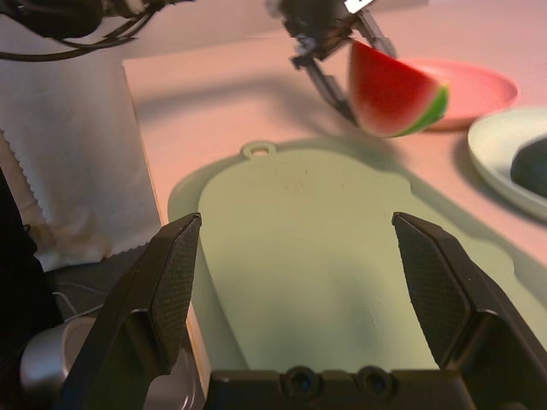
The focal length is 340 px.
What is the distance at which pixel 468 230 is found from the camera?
25.5cm

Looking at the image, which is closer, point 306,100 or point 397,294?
point 397,294

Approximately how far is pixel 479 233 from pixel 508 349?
0.211 metres

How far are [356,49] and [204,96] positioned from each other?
0.274 m

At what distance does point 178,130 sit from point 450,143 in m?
0.309

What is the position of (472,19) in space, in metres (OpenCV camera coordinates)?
(0.449, -0.409, 0.739)

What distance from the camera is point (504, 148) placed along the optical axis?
328 mm

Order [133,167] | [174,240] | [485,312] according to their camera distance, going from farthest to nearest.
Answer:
1. [133,167]
2. [174,240]
3. [485,312]

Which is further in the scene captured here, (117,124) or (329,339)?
(117,124)

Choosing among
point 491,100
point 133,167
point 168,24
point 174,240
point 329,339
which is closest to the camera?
point 174,240

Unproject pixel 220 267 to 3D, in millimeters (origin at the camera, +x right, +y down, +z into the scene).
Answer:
(-34, 45, 239)

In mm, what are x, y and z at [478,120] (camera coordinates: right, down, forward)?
(210, -84, 336)

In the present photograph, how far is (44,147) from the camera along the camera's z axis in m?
0.915

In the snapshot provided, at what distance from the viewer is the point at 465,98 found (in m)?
0.427

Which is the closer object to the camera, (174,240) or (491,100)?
(174,240)

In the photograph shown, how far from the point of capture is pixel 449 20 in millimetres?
742

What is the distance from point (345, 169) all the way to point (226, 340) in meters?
0.199

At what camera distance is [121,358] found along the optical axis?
2.98 inches

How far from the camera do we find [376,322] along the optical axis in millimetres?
202

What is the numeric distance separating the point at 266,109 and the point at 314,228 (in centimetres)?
23.7

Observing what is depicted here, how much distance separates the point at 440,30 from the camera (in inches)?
26.95

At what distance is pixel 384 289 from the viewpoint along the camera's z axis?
219 mm

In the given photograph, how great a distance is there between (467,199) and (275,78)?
1.179 ft
